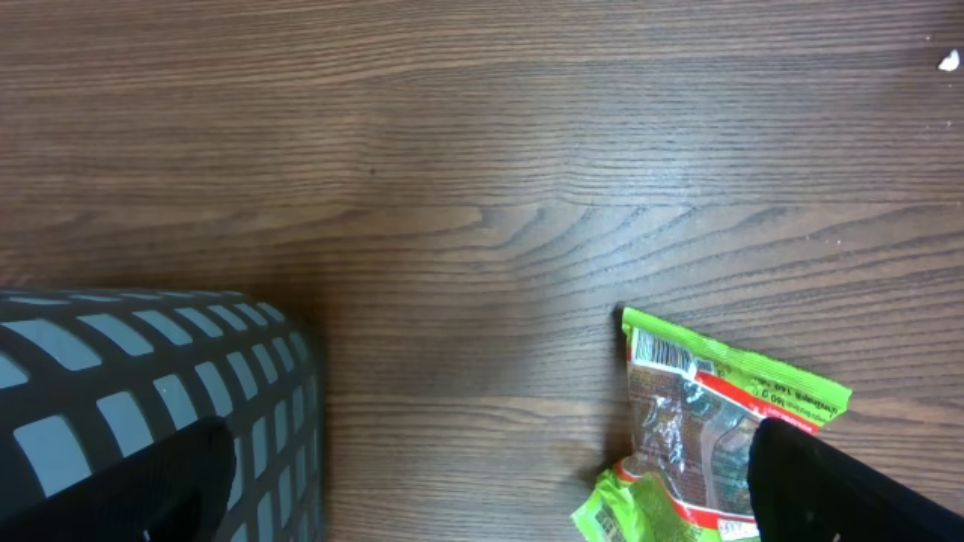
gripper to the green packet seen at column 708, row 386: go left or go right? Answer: right
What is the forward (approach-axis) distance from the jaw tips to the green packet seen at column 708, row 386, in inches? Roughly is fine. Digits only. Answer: 6
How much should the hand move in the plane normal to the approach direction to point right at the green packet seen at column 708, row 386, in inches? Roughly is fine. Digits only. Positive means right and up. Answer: [5, -4]
